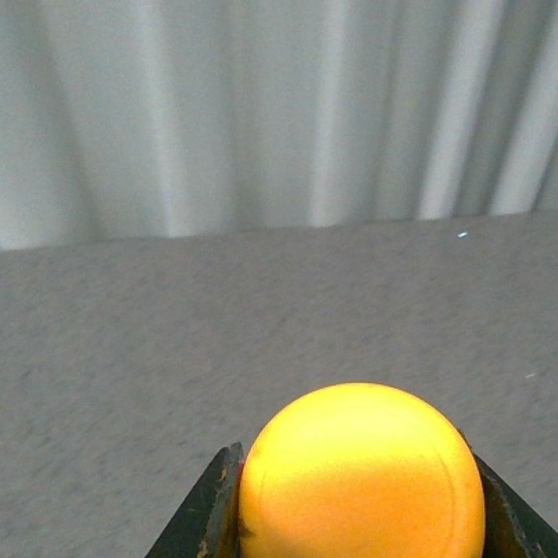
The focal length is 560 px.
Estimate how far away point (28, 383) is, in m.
0.400
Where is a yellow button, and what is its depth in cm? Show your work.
Location: (361, 492)
Edge pixels: (240, 515), (483, 515)
Size in pixels = 483 - 240 = 243 px
Real size ≈ 3.6 cm
Depth = focal length · real size / size in pixels = 560 · 3.6 / 243 = 8.3 cm
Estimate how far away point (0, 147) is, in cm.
46.0
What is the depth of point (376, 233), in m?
0.541
